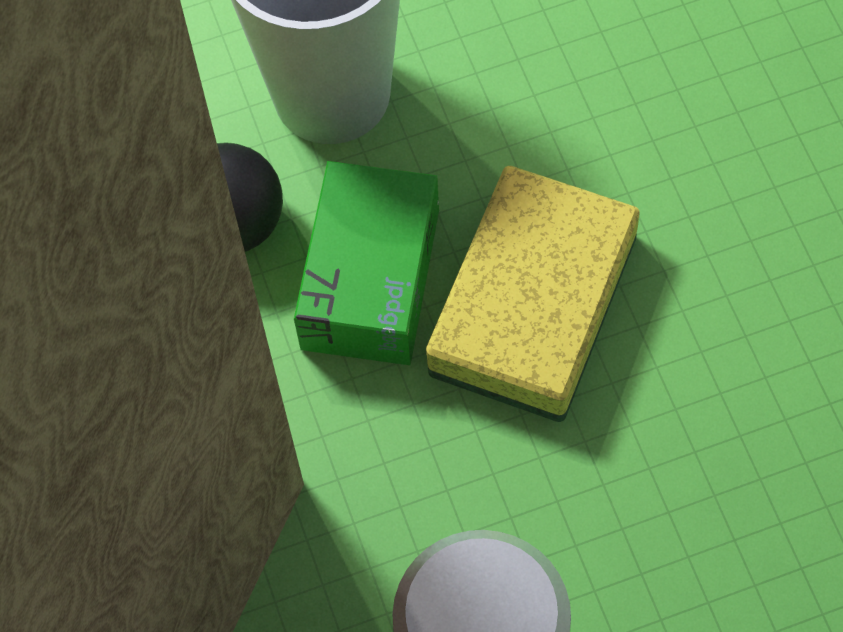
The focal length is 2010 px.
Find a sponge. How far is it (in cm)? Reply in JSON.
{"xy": [532, 293], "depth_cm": 75.6}
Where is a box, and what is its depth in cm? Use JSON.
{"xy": [367, 262], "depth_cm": 75.7}
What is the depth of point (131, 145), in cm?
46.1
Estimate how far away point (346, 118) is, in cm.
79.3
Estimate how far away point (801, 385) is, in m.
0.763
